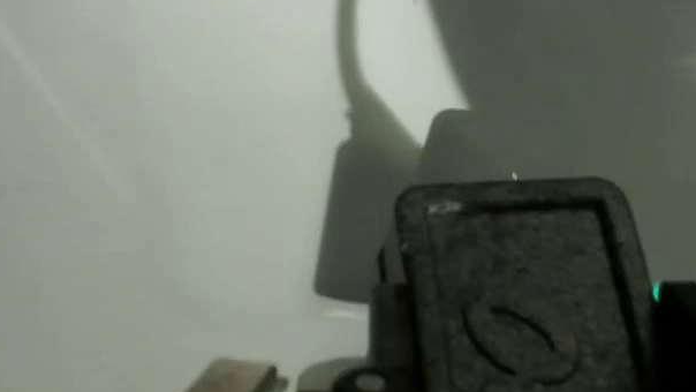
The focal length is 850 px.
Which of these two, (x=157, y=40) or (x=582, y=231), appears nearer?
(x=582, y=231)

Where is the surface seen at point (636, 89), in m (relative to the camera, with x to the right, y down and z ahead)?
(0.082, -0.030, 0.238)

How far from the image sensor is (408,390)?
0.119 m

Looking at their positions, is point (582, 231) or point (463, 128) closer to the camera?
point (582, 231)

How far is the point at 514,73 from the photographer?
24.6cm

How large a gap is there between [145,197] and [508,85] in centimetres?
11.0

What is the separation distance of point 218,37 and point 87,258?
78 mm

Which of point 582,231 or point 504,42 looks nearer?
point 582,231

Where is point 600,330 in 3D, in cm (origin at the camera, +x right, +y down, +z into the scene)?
(4.8, 2.5, 15.5)

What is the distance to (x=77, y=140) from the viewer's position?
26.1 centimetres

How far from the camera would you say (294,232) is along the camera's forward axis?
9.37 inches

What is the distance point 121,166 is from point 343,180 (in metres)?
0.067

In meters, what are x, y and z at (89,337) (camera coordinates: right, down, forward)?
(-0.071, 0.039, 0.235)

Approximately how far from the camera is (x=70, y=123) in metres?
0.263

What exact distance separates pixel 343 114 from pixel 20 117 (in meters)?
0.100

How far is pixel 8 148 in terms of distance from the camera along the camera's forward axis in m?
0.263

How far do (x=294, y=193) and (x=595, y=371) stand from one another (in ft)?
0.377

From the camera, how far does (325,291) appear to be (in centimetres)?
23.1

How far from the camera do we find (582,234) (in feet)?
0.545

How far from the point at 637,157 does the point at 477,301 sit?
97mm

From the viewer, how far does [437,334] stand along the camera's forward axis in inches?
5.98
